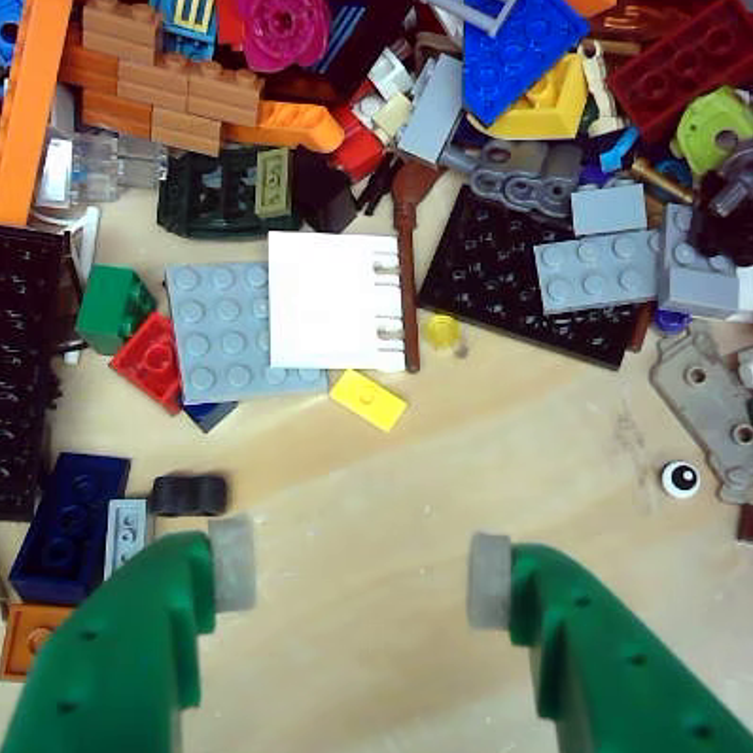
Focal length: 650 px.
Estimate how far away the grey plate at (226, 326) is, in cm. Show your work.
Real size ≈ 4.1 cm
Edge pixels: (240, 263), (254, 398)
Size in the image = sqrt((254 - 240)^2 + (398 - 263)^2) = 136 px
Distance from the camera = focal length * real size / size in the image = 650 * 4.1 / 136 = 19.6 cm
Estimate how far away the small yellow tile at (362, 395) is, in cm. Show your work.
Real size ≈ 2.2 cm
Edge pixels: (337, 381), (399, 418)
Size in the image = sqrt((399 - 337)^2 + (418 - 381)^2) = 72 px
Distance from the camera = focal length * real size / size in the image = 650 * 2.2 / 72 = 19.9 cm
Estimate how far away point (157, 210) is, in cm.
20.4
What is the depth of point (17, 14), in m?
0.191
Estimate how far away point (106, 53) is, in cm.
19.3
